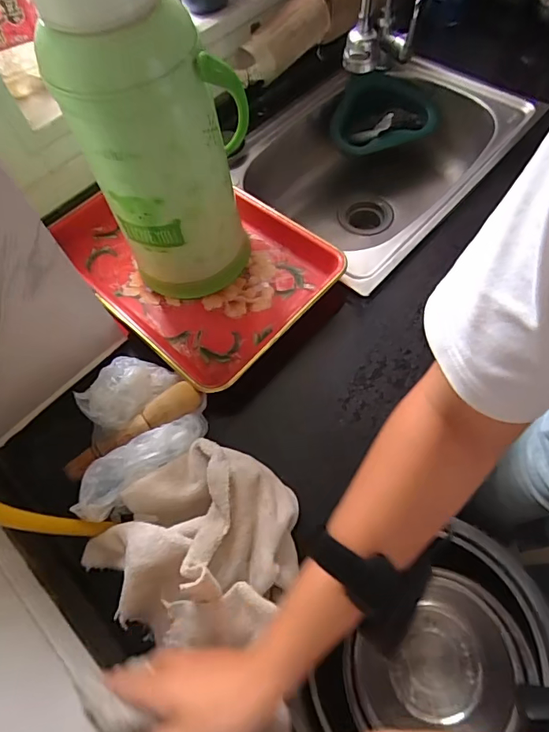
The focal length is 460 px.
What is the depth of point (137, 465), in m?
0.464
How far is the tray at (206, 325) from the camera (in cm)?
65.0
